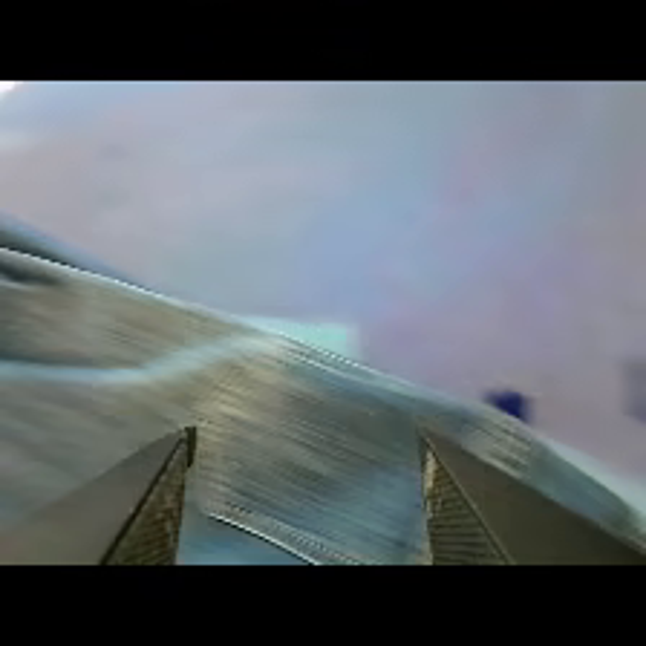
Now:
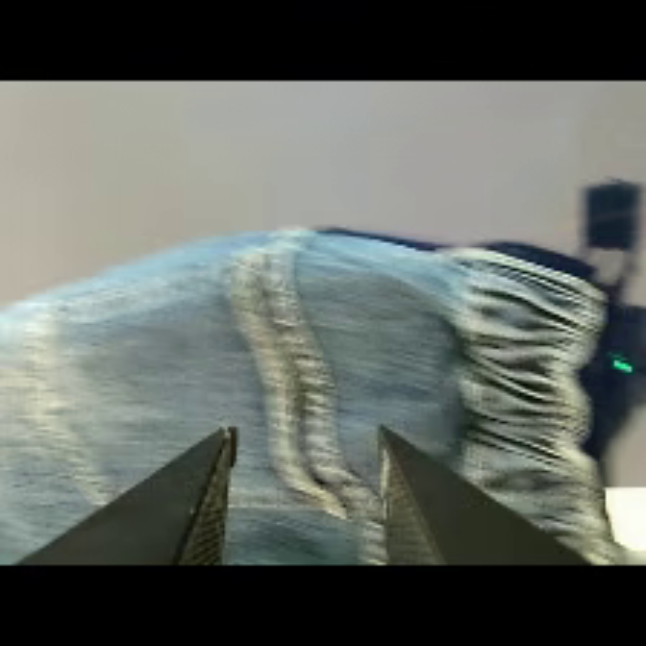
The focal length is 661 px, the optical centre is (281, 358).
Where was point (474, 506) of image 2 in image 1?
on the gripper
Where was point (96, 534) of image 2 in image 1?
on the gripper
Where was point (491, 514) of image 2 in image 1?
on the gripper
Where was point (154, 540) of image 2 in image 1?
on the gripper
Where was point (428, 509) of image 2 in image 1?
on the gripper
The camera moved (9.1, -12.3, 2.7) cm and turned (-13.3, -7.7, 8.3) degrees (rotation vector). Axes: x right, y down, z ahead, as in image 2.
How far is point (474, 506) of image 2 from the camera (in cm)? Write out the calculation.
Same point in image 1: it moves with the camera, so can't triangulate
Depth ≈ 11.1 cm
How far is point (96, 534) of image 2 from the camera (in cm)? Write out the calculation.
Same point in image 1: it moves with the camera, so can't triangulate
Depth ≈ 10.2 cm
